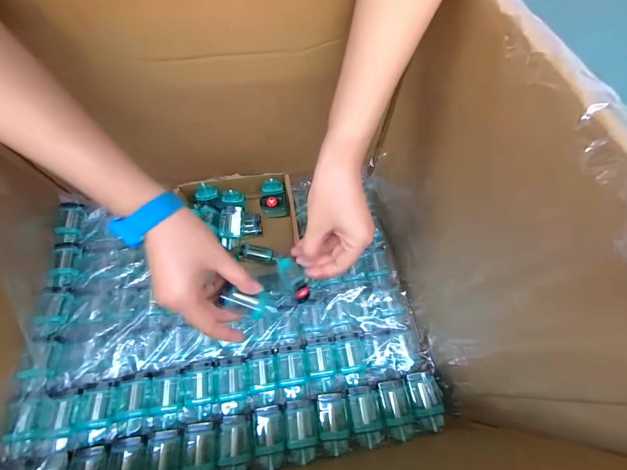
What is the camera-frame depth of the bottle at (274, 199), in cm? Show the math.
Edges: (274, 177), (274, 217)
Physical size across the view ~ 5.9 cm
Size in the image = 217 - 177 = 40 px
Focal length ~ 290 px
Distance from the camera = focal length * physical size / size in the image = 290 * 5.9 / 40 = 42.8 cm
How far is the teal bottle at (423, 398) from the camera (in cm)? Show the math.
Edges: (419, 372), (435, 432)
Physical size across the view ~ 7.3 cm
Size in the image = sqrt((435 - 419)**2 + (432 - 372)**2) = 62 px
Distance from the camera = focal length * physical size / size in the image = 290 * 7.3 / 62 = 34.1 cm
